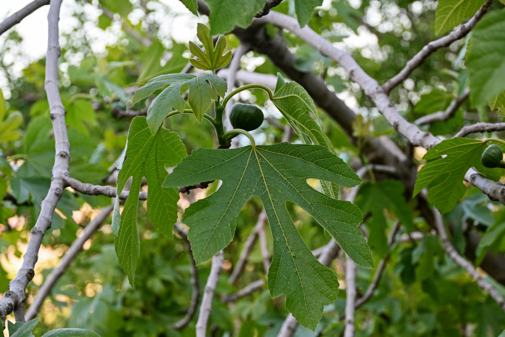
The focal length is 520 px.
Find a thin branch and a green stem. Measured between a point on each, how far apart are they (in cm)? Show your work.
Thin branch: pixel (66, 262), depth ~ 79.5 cm
Green stem: pixel (245, 89), depth ~ 49.1 cm
Offset across the image ~ 35.0 cm
Depth offset = 79.5 - 49.1 = 30.4 cm
Distance = sqrt(offset across the image**2 + depth offset**2) = sqrt(35.0**2 + 30.4**2) = 46.4 cm
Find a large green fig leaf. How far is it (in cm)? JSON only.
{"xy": [274, 194], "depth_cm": 48.1}
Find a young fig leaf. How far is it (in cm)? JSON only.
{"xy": [210, 51], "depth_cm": 45.5}
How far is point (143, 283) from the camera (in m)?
1.043
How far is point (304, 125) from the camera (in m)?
0.497
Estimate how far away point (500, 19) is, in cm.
34.4
